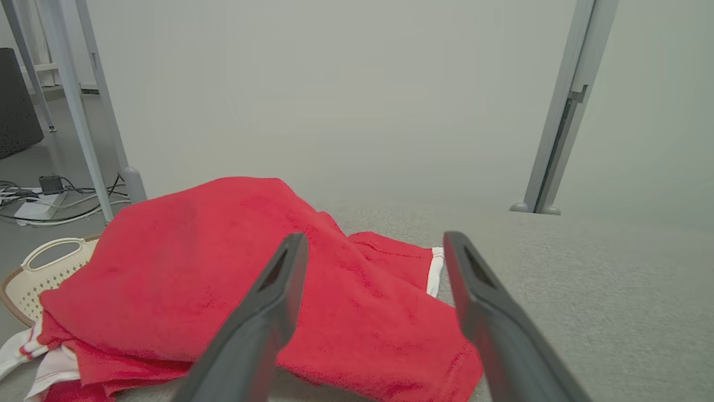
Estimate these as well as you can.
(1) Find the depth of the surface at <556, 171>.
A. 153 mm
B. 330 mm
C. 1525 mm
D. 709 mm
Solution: D
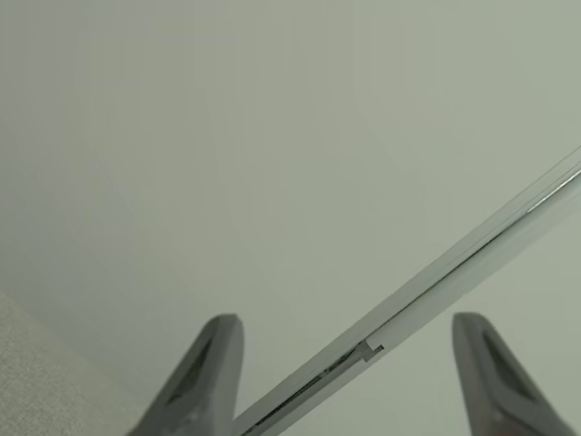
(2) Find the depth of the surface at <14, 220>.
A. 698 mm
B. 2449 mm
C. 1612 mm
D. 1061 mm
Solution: A
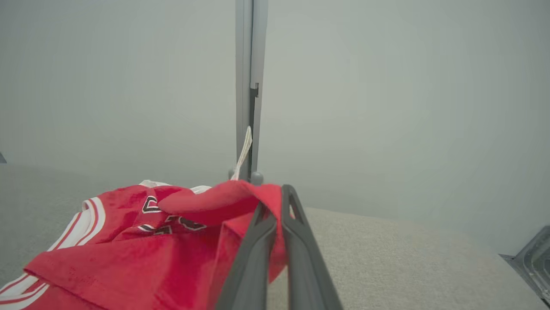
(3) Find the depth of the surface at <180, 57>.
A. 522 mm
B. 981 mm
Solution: A
